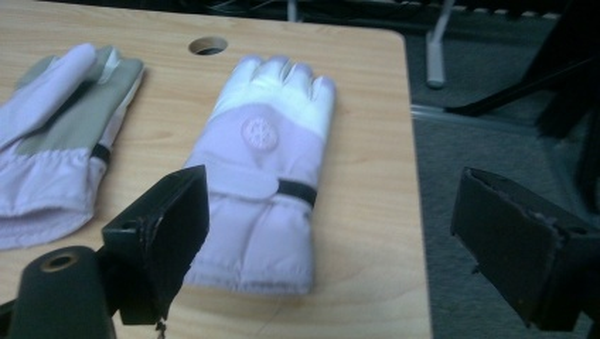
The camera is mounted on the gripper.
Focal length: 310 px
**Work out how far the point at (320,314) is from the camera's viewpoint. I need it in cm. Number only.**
18.7

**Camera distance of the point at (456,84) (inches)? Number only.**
54.7

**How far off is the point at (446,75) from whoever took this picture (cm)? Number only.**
143.3

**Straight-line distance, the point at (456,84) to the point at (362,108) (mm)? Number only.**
1295

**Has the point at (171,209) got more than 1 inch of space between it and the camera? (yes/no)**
Yes

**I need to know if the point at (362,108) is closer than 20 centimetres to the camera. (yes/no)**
No

